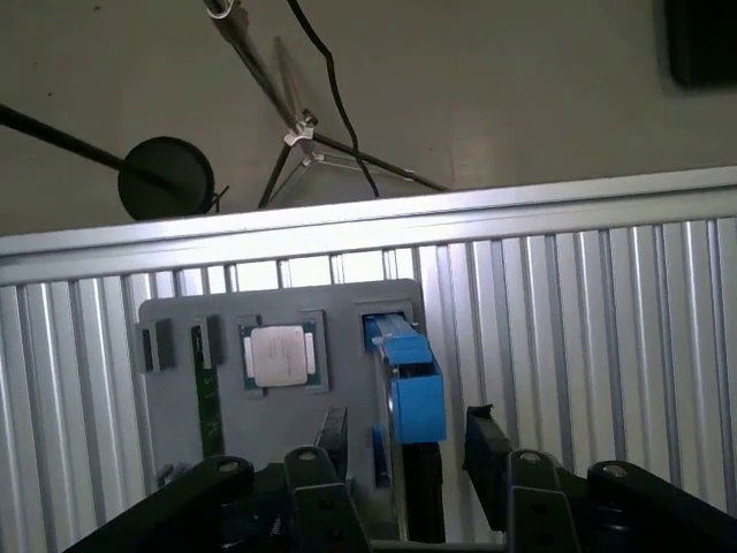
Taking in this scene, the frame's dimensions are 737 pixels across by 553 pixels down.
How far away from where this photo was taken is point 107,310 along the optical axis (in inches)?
13.41

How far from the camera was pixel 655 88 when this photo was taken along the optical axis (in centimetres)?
113.1

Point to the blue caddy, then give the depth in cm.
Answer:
(422,403), 17.9 cm

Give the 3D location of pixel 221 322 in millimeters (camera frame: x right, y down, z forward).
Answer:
(-106, 28, 331)

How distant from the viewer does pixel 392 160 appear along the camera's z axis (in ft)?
3.679

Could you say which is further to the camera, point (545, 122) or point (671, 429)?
point (545, 122)

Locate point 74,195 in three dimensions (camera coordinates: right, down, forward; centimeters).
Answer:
(-73.0, -21.8, 112.2)

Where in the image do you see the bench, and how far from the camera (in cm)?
(576, 346), 34.3 cm

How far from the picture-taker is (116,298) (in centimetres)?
34.1

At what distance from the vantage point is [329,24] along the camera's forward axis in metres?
1.139

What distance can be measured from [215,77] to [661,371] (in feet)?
3.765

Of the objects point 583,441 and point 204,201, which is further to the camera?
point 204,201

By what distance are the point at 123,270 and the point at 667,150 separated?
1.263 metres

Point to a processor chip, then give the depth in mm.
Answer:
(278, 355), 321 mm

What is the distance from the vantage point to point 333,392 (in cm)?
32.9

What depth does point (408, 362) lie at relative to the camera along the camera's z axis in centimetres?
19.0

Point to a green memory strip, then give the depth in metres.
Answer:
[209, 396], 0.321 metres

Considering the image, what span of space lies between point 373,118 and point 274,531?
3.684ft

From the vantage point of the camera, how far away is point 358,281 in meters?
0.338

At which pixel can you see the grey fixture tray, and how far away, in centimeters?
(346, 305), 33.4 centimeters

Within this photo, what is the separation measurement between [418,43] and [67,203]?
3.161 ft
